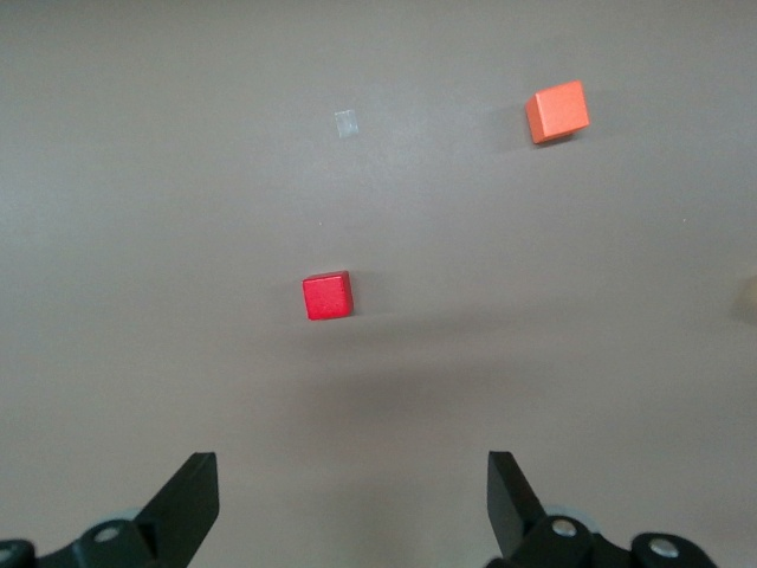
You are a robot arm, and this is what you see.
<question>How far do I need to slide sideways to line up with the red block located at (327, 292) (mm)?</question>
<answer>left: 55mm</answer>
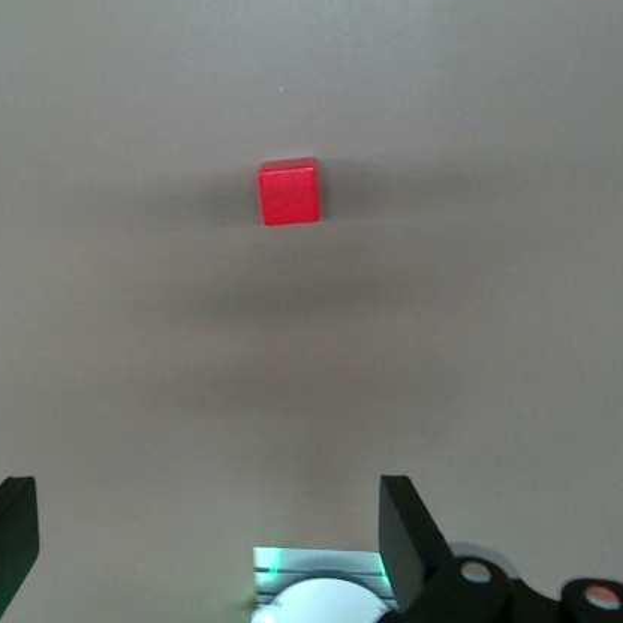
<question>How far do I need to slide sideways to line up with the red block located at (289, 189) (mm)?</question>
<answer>right: 47mm</answer>
